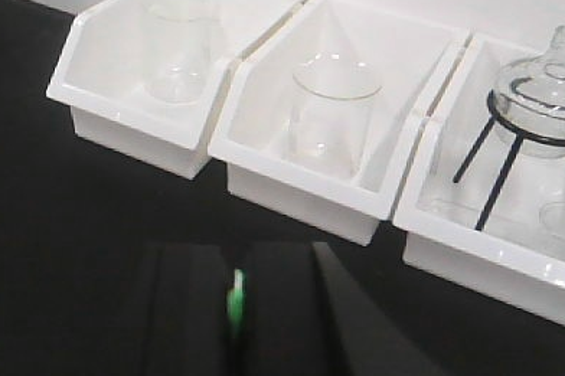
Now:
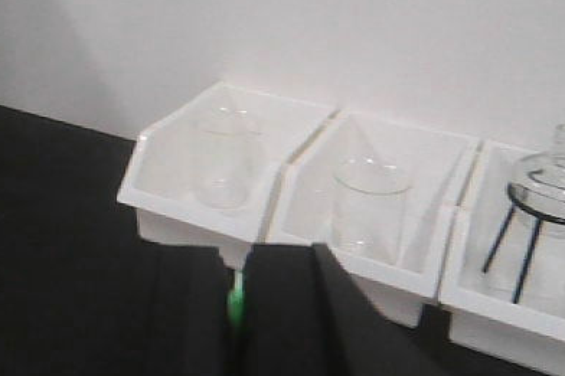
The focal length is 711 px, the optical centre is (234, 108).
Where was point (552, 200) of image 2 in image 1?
[538, 115]
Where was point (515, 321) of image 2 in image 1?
[475, 251]
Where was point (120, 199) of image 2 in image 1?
[49, 94]
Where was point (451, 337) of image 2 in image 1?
[405, 259]
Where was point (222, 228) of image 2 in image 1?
[163, 133]
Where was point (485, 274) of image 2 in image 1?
[455, 185]
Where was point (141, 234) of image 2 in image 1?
[77, 131]
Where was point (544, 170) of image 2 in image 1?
[533, 79]
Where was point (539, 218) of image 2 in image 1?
[520, 135]
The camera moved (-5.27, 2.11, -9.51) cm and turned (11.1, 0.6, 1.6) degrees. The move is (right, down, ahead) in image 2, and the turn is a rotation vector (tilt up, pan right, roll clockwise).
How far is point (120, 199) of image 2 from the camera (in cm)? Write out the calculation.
Match in image 1: (49, 94)
Lens distortion: small
Corrected for the turn = (49, 94) rotated by (-11.1, -0.6, -1.6) degrees = (40, 239)
Parallax in x = 40 - 120 = -80 px
Pixels from centre = 40 - 234 = -194 px
Depth = (focal length * move right - pixels from centre * move ahead) / parallax = (711 * (-5.27) - (-194) * (-9.51)) / (-80) = (-3746.97 - 1844.94) / (-80) = -5591.91 / (-80) = 69.9 cm
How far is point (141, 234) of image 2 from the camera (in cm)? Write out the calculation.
Match in image 1: (77, 131)
Lens distortion: small
Corrected for the turn = (77, 131) rotated by (-11.1, -0.6, -1.6) degrees = (68, 276)
Parallax in x = 68 - 141 = -73 px
Pixels from centre = 68 - 234 = -166 px
Depth = (focal length * move right - pixels from centre * move ahead) / parallax = (711 * (-5.27) - (-166) * (-9.51)) / (-73) = (-3746.97 - 1578.66) / (-73) = -5325.63 / (-73) = 73.0 cm
